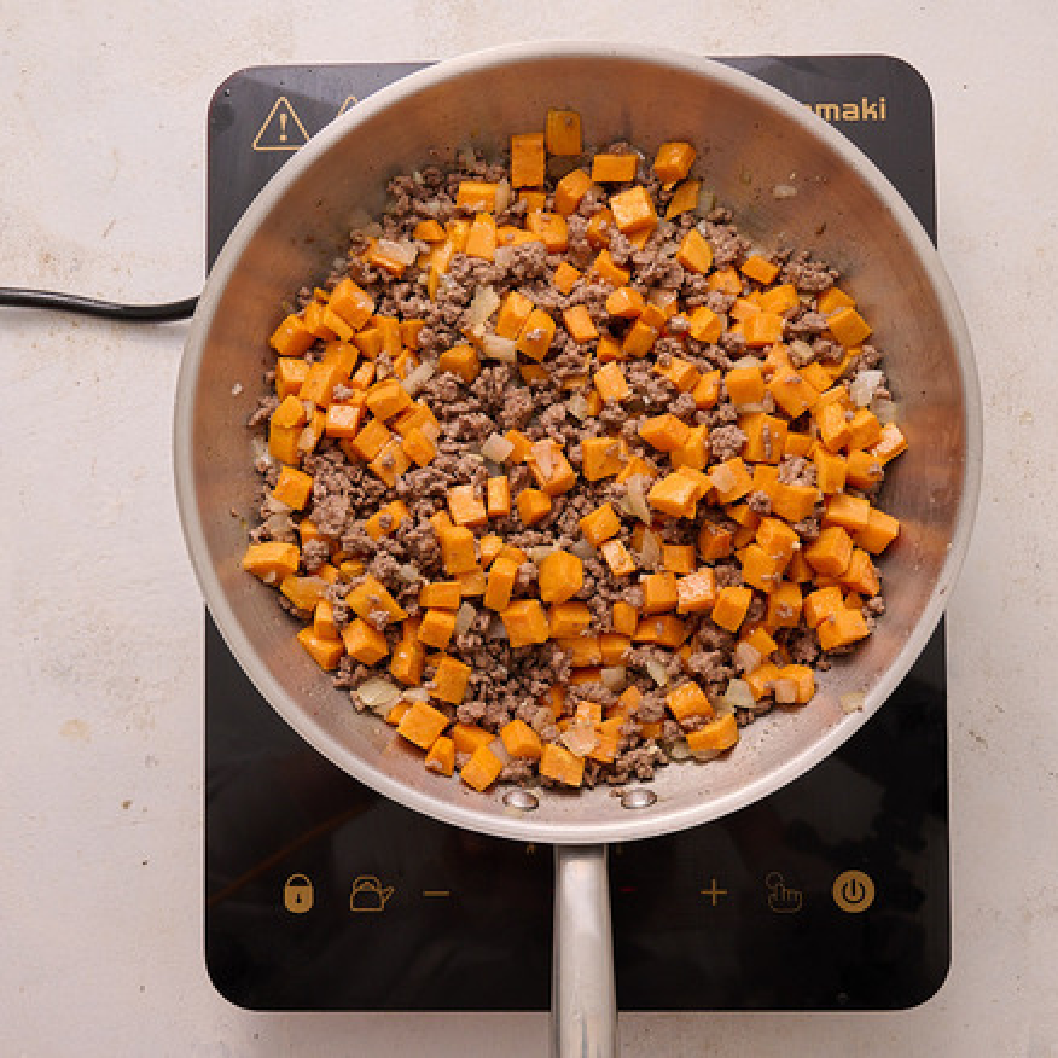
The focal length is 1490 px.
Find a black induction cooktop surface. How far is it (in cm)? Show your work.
Location: (493, 897)
Opposite edges: (399, 64), (624, 1006)
Size in the image = √((624 - 399)² + (1006 - 64)²) = 968 px
Real size ≈ 34.7 cm
Distance = focal length · real size / size in the image = 1490 · 34.7 / 968 = 53.4 cm
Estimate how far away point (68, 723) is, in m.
0.572
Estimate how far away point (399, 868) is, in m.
0.533
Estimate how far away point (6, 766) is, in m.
0.574
